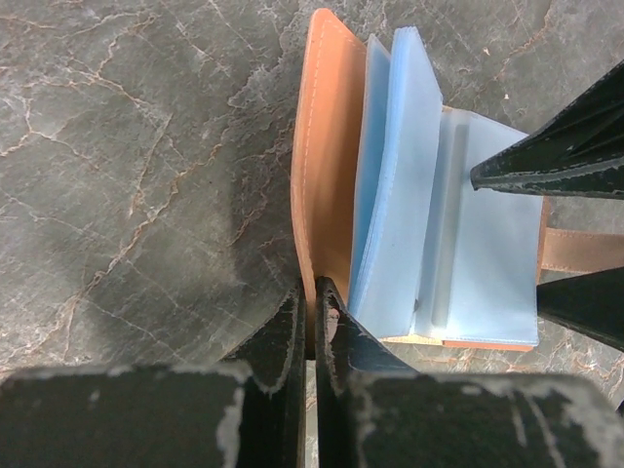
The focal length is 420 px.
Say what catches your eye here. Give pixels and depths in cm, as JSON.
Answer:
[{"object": "card holder", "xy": [328, 156], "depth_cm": 13.2}]

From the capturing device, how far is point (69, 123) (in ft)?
0.417

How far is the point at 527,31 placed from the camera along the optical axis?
21.4 centimetres

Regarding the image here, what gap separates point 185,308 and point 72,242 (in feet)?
0.131

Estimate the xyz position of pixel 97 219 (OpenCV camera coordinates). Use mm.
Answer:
(-66, -4, 130)

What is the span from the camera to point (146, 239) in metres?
0.136

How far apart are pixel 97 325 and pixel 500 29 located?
0.218m

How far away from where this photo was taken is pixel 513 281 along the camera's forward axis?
181 millimetres

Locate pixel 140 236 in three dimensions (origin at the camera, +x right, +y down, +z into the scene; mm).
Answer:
(-55, 1, 135)

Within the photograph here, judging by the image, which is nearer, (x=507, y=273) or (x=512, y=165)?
(x=512, y=165)

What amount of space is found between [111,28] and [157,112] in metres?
0.028

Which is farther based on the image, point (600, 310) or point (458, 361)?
point (458, 361)

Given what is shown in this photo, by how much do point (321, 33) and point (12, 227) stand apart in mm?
106

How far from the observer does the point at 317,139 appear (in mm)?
128

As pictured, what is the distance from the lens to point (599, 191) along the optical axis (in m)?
0.124

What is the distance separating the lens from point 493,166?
0.154 metres

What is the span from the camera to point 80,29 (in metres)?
0.129

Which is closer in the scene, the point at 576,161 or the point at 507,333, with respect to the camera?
the point at 576,161
